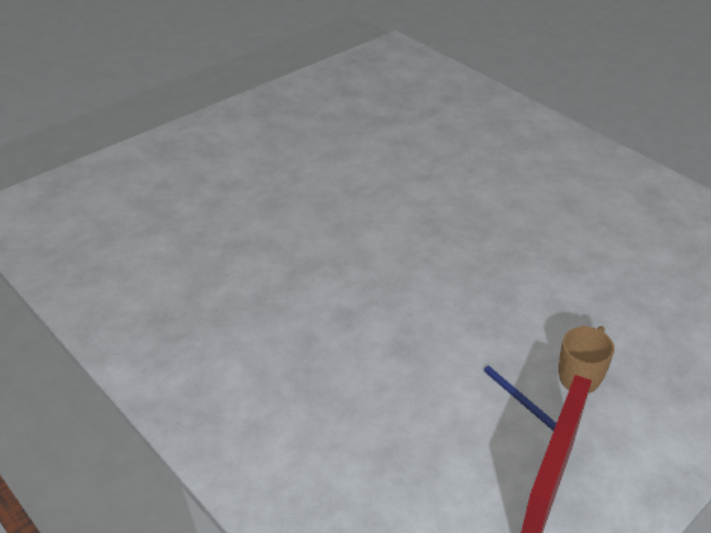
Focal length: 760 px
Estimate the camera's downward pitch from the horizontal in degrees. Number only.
42
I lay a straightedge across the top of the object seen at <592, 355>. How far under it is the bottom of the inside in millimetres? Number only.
72
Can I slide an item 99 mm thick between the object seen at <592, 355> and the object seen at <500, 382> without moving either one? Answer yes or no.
No.
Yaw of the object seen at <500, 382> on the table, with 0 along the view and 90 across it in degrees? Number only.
35
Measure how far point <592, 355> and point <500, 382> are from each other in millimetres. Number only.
151
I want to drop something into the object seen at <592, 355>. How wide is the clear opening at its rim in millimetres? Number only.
69
